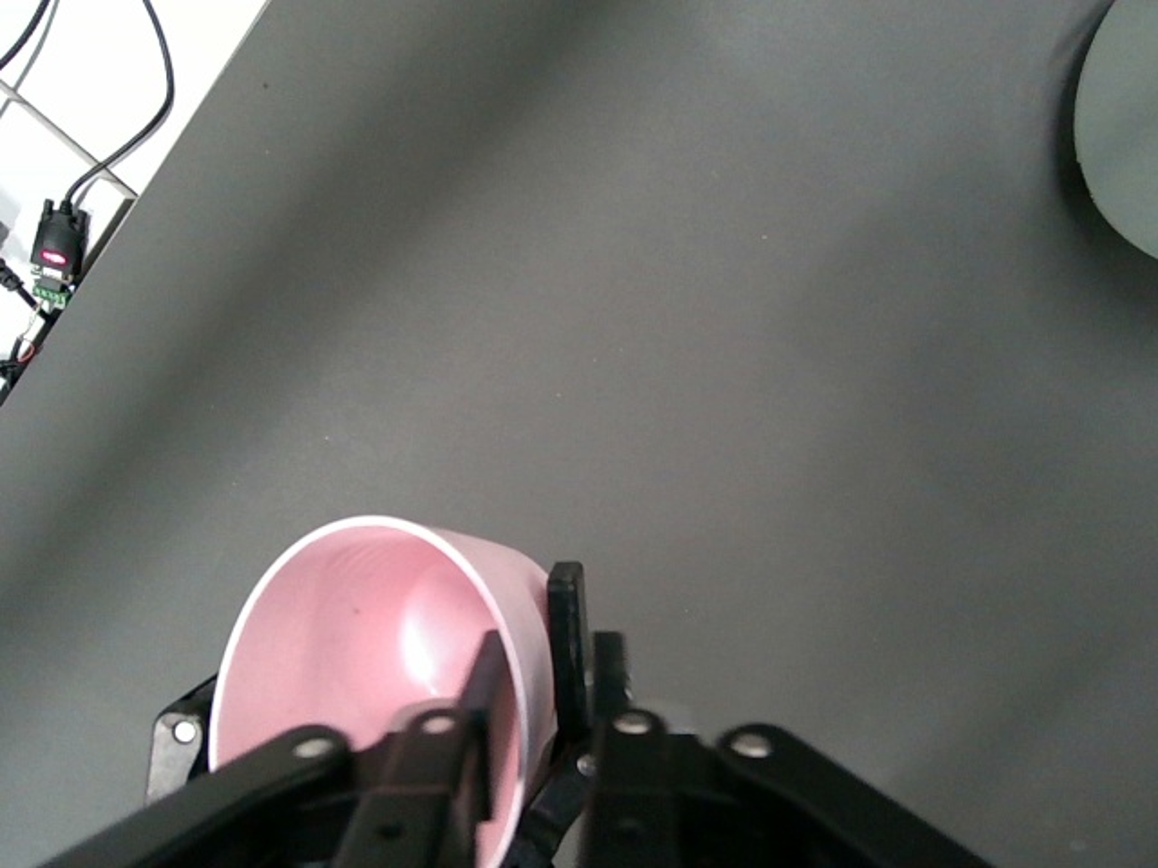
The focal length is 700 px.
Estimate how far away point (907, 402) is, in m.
0.57
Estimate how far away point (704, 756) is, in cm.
11.6
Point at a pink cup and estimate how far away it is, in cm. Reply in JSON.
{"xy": [364, 624], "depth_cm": 19.6}
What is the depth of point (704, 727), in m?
0.65
